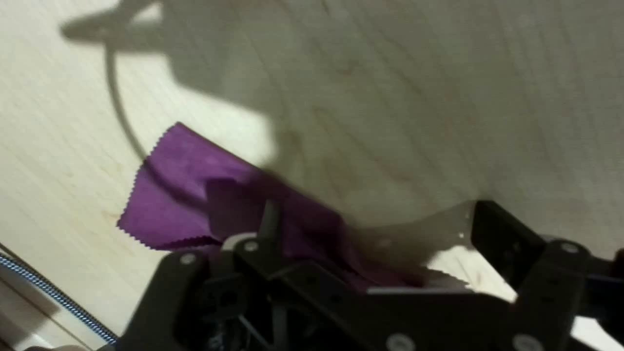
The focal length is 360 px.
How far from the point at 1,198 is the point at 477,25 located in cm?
29.8

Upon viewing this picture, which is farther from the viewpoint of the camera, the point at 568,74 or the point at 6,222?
the point at 6,222

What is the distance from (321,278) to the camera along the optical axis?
0.303 ft

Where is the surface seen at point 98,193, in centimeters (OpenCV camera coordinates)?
(-13.0, 1.0, 21.6)

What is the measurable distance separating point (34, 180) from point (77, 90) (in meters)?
0.086

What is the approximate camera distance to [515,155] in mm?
141

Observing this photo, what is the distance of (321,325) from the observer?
0.080 meters

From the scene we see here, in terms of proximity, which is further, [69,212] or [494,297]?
[69,212]

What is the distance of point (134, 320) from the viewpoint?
8.4 centimetres

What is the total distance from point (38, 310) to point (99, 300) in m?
0.084

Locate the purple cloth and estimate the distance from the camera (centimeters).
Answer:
(207, 171), 18.1 centimeters

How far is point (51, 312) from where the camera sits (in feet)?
1.044

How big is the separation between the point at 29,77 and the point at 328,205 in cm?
16.3

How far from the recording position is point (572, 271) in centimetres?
9.7

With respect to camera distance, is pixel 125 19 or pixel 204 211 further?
pixel 204 211

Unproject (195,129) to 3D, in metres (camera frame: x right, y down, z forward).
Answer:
(-0.057, -0.023, 0.173)

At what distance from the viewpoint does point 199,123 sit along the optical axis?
17.0cm

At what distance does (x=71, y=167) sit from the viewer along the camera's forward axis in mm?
208
